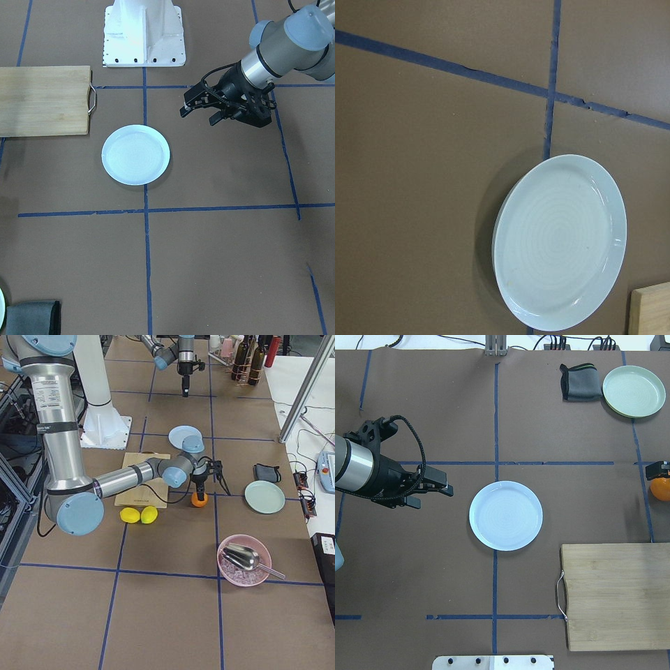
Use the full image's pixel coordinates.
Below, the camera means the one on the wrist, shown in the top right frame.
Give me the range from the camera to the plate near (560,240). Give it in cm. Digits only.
35.7
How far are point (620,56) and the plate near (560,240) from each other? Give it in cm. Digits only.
24.3
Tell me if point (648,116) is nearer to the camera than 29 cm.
No.
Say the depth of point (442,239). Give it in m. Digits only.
0.290
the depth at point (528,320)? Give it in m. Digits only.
0.322
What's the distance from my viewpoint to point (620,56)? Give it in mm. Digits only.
404
